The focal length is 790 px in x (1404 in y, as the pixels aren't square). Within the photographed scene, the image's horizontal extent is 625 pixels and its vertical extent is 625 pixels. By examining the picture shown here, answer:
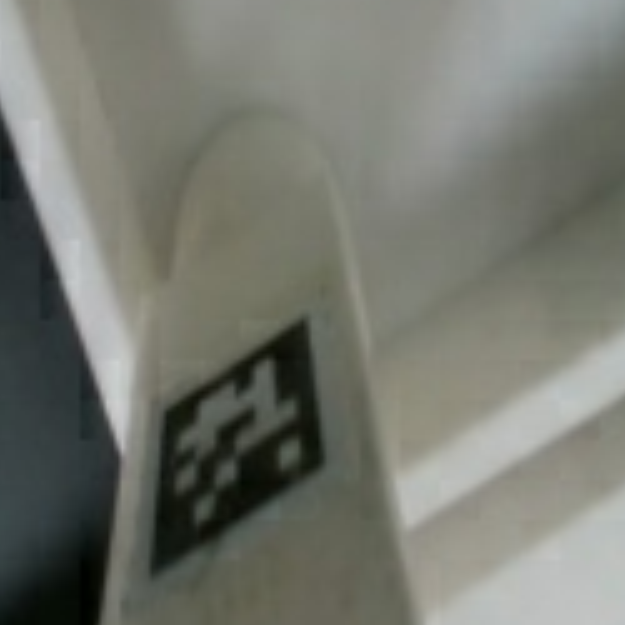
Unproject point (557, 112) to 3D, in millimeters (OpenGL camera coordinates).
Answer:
(46, 21, -151)

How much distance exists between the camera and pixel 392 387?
16.0 cm

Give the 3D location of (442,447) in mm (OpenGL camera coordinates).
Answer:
(24, -14, -145)

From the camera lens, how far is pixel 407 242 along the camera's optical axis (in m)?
0.155

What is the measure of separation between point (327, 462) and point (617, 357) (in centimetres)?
7.4

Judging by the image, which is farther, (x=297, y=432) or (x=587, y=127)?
(x=587, y=127)

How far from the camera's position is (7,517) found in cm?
16.3

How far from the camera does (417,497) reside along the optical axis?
14.4 cm

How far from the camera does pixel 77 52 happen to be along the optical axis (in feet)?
0.446

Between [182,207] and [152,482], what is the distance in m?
0.053

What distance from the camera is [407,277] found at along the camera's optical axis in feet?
0.513

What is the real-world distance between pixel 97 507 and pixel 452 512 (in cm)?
7.3

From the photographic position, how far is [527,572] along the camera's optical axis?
0.144 m

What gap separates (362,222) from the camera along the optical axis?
153 millimetres

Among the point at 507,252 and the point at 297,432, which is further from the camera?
the point at 507,252

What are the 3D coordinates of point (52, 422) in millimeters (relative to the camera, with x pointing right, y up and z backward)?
(-53, -13, -158)

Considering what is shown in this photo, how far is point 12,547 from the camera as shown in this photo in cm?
16.5

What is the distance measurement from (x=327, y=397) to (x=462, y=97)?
6.5 cm

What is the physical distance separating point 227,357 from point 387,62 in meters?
0.052

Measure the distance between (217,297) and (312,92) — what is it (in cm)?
3.4

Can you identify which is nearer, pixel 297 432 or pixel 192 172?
pixel 297 432
